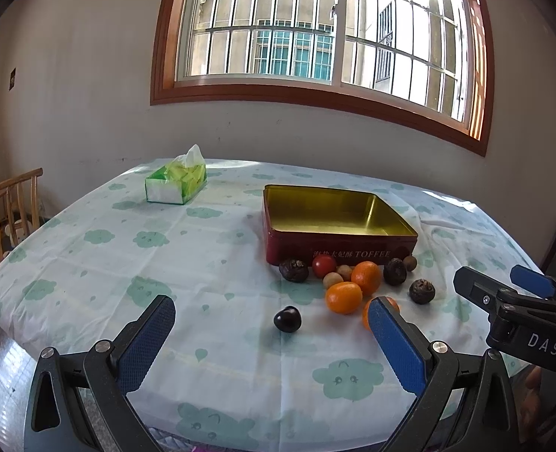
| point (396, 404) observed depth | 13.5cm |
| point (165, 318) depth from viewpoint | 9.3cm |
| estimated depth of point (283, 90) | 72.7cm |
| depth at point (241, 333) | 20.0cm |
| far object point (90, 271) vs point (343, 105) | Point (343, 105) |
